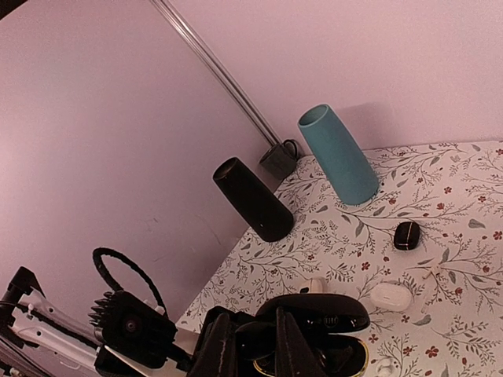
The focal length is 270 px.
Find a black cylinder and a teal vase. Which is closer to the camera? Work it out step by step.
Black cylinder: at (254, 199), depth ≈ 58.3 cm
Teal vase: at (339, 155), depth ≈ 48.2 cm
Comparison: 48.2 < 58.3
Closer to the camera: teal vase
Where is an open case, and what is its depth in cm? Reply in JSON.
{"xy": [325, 312], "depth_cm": 10.4}
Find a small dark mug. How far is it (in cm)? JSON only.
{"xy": [280, 159], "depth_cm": 82.4}
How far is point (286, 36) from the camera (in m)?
0.55
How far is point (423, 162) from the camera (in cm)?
49.7
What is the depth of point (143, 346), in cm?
13.1
